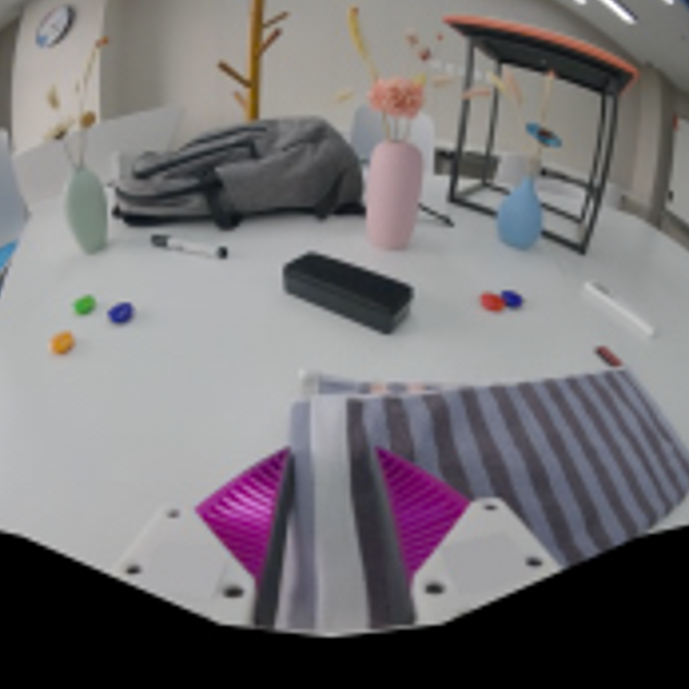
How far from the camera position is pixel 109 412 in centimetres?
21.9

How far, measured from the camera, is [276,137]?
525mm

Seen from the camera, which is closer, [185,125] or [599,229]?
[599,229]

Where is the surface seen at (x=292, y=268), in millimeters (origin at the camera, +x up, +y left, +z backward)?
(77, 53, -347)

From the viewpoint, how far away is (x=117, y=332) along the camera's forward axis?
0.293m

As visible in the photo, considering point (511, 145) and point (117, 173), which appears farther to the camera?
point (511, 145)

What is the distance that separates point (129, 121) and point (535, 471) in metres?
1.580

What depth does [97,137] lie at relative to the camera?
945 millimetres

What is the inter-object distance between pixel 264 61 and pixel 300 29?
1.214 feet

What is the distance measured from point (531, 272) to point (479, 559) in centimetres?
50.3

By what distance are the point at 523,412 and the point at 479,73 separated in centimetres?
304.4

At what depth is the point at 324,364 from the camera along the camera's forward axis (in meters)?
0.285

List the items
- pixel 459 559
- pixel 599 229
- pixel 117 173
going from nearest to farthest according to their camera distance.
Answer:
pixel 459 559 → pixel 599 229 → pixel 117 173

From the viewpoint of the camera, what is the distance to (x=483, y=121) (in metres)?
2.319

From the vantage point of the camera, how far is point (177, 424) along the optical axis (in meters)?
0.222

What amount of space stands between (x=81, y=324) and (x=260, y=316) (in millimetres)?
205

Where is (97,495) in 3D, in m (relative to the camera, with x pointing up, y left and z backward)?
(-0.101, 0.155, -0.164)

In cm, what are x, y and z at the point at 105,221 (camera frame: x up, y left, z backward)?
(18.9, 37.7, -42.9)

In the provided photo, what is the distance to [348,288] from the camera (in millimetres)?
326

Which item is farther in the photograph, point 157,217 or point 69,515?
point 157,217

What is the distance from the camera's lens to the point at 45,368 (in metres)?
0.238

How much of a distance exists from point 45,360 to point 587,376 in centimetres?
53.3

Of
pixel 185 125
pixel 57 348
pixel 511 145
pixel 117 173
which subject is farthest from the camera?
pixel 511 145
